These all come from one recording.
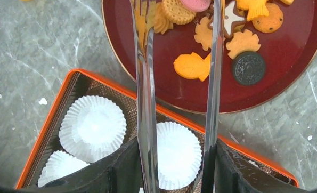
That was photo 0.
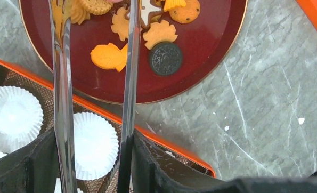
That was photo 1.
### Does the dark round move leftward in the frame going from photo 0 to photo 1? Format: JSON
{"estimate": "yes"}

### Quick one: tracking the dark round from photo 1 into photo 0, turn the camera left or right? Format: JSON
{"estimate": "right"}

